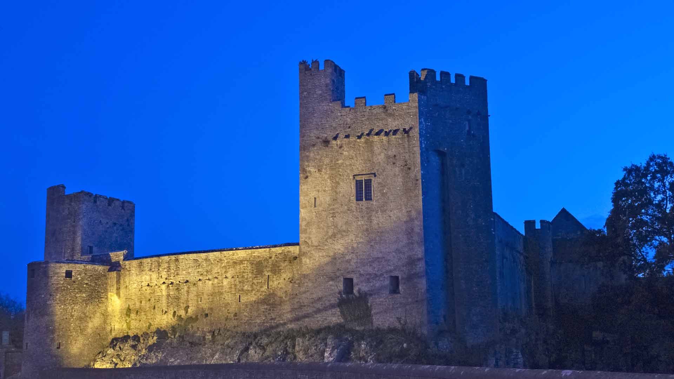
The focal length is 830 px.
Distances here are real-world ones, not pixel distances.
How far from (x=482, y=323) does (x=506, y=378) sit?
1565 cm

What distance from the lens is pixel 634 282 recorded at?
3359 centimetres

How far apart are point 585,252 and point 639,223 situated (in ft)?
13.3

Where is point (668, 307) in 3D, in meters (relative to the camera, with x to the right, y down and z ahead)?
(12.80, 4.55, 31.92)

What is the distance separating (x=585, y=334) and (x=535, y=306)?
8.38 feet

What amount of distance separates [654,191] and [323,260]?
14.5 m

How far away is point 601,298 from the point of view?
1470 inches

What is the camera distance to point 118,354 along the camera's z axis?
1400 inches

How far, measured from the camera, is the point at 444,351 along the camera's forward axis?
29031mm

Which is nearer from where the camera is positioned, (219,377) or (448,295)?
(219,377)

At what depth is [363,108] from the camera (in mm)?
31844

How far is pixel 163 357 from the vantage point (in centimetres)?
3431

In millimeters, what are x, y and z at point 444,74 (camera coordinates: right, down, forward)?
(4172, -4445, 32062)

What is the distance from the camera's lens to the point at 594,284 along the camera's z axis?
128ft

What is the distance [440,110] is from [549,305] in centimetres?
1242

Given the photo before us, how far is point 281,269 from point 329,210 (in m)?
3.16

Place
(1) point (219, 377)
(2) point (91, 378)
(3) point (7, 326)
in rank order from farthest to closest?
(3) point (7, 326), (2) point (91, 378), (1) point (219, 377)

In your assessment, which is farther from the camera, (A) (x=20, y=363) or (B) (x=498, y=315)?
(A) (x=20, y=363)

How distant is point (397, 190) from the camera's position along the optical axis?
3067 cm

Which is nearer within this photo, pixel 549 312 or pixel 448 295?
pixel 448 295

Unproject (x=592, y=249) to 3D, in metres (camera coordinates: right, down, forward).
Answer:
(11.51, 2.71, 37.22)

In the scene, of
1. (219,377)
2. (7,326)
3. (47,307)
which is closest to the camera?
(219,377)

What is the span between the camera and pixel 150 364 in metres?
34.0
